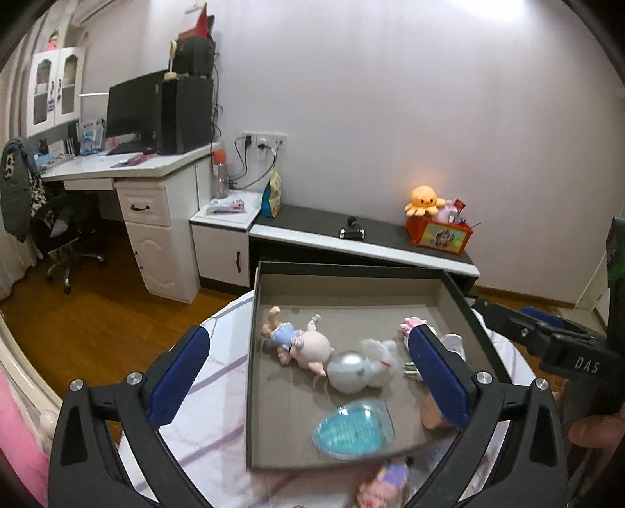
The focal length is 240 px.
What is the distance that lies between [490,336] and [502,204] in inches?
52.89

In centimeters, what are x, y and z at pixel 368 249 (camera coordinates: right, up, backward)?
(27.6, 3.4, -105.0)

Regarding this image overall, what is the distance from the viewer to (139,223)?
877mm

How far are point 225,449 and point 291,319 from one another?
0.177 meters

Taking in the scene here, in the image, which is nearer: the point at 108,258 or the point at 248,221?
the point at 248,221

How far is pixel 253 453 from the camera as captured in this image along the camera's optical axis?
155 mm

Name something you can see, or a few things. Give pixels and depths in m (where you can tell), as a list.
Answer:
- office chair (58,230)
- shallow dark-rimmed tray (351,269): 0.313 m
- white desk (129,166): 0.764 m
- small purple-dressed doll (386,480)
- silver ball (347,371): 0.200 m

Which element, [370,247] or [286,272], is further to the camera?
[370,247]

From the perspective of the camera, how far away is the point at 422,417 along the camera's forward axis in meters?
0.190

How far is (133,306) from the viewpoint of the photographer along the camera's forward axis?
1062 mm

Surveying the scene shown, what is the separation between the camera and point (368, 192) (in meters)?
1.250

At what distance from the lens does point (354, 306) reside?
0.327 metres

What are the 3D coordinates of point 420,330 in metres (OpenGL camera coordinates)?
(0.052, -0.033, -0.097)

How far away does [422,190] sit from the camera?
3.516 feet

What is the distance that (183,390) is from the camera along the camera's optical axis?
7.4 centimetres

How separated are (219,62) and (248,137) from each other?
0.488 meters

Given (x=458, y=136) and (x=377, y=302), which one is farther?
(x=458, y=136)

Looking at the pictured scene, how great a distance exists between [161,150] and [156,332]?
86.7 centimetres
